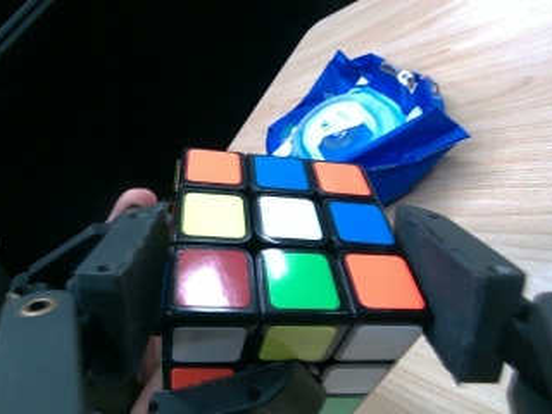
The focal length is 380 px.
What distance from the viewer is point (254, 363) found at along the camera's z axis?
8.3 cm

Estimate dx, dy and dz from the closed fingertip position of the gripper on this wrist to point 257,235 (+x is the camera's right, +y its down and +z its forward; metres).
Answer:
(-0.005, 0.000, -0.022)

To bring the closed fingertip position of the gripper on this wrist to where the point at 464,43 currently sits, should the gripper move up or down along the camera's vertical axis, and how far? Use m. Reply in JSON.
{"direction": "up", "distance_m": 0.140}

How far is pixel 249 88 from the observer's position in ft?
3.801

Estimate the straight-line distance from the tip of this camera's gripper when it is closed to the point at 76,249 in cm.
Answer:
8.8

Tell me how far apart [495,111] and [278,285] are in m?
0.235

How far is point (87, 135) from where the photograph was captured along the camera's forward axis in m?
0.885

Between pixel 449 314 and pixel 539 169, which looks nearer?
pixel 449 314

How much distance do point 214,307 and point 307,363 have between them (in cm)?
2.9

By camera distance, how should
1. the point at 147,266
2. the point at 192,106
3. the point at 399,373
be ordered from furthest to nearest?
1. the point at 192,106
2. the point at 399,373
3. the point at 147,266

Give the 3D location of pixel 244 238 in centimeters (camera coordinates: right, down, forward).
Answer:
(-0.8, 0.8, 8.8)

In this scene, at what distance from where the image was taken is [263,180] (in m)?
0.107

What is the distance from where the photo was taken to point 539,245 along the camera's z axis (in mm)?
184

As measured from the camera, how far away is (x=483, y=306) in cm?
6.9

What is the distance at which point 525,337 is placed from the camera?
0.214 feet

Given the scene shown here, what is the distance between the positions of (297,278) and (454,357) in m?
0.034

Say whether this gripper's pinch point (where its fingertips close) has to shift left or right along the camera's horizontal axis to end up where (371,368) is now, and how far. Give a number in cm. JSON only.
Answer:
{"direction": "right", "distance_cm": 2.2}

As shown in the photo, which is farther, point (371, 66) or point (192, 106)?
point (192, 106)

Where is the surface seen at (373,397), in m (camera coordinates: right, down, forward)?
(0.048, 0.095, 0.191)

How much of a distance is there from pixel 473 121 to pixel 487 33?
98 millimetres

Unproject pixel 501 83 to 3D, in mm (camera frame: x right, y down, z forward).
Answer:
(151, -83, 263)

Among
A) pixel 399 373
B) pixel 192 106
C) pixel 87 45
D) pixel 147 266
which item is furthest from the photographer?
pixel 192 106

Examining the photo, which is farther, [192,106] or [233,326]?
[192,106]

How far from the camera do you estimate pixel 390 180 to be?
0.240 meters

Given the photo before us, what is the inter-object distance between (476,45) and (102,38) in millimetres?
862

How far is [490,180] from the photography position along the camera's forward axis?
0.732 ft

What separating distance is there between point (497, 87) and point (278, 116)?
0.898 ft
